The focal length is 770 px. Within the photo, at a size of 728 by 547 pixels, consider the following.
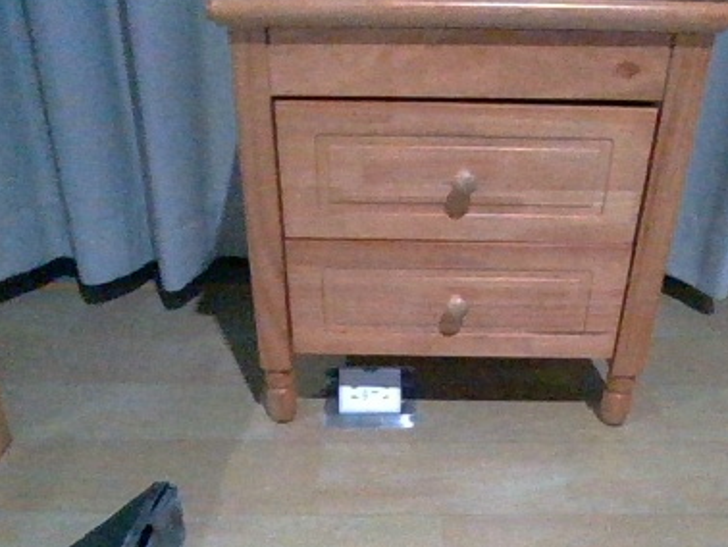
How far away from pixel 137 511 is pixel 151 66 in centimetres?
99.3

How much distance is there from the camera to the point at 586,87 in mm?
739

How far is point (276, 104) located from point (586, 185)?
31.9 cm

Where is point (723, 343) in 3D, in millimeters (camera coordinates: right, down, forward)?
(536, 104, 1107)

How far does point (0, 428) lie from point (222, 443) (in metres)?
0.25

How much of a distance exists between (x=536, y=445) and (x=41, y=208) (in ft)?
2.58

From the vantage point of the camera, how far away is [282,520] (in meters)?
0.80

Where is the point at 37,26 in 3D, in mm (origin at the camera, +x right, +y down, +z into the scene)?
(-402, -303, 1013)

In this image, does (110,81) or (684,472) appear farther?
(110,81)

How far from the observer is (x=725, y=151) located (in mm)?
1041

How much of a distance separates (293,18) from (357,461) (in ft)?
1.58

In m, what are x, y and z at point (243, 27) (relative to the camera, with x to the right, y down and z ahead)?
(-0.107, -0.219, 0.727)

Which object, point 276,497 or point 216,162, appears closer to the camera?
point 276,497

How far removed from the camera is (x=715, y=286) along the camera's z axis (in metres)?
1.11

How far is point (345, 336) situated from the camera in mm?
863

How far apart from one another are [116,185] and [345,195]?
46.4 centimetres

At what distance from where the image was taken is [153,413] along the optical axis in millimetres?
987

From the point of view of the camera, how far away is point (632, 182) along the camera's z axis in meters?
0.78

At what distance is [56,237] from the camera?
3.922 feet

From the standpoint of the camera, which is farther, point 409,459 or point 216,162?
point 216,162

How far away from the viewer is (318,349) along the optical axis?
86.9 cm
